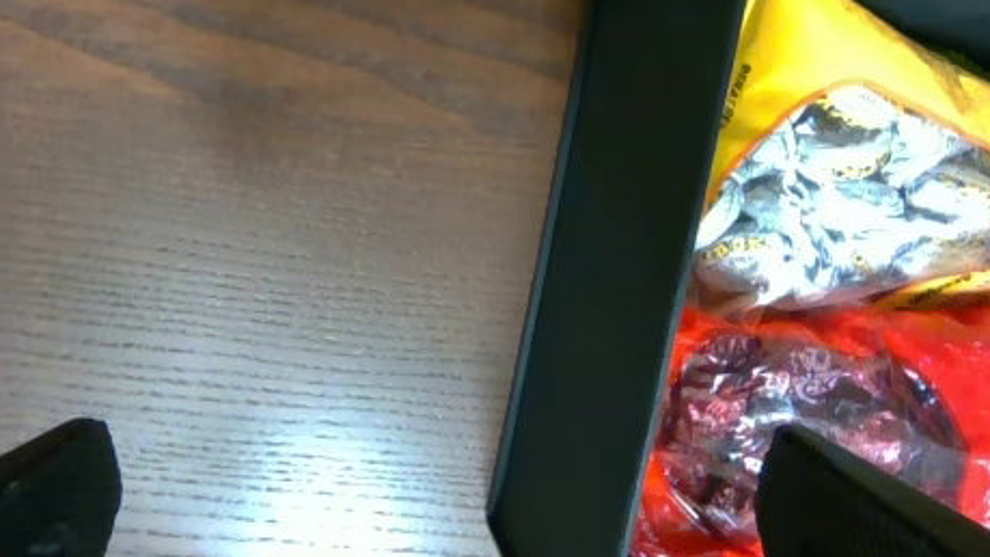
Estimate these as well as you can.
**What is the current distance between the fingertips and the yellow packet? (Unit: cm)**
15.0 cm.

